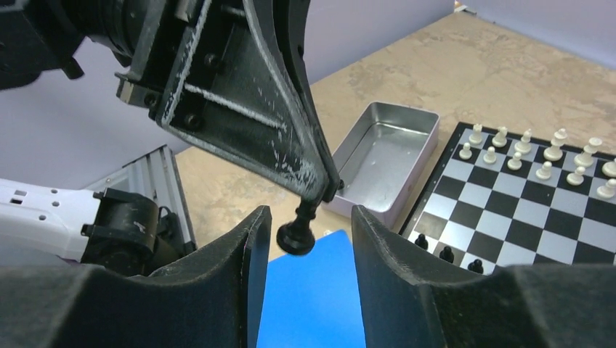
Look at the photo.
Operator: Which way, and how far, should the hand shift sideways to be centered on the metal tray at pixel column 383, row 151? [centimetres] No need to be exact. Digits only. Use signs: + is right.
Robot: 11
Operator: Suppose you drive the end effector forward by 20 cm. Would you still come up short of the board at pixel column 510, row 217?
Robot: No.
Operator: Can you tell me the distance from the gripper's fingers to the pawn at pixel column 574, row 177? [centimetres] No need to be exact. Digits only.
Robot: 39
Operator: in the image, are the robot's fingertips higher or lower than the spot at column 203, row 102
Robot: Lower.
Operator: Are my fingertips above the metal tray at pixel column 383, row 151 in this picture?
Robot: No.
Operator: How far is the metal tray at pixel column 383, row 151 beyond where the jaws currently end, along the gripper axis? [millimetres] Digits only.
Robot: 264
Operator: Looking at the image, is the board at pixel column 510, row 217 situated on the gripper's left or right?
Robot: right
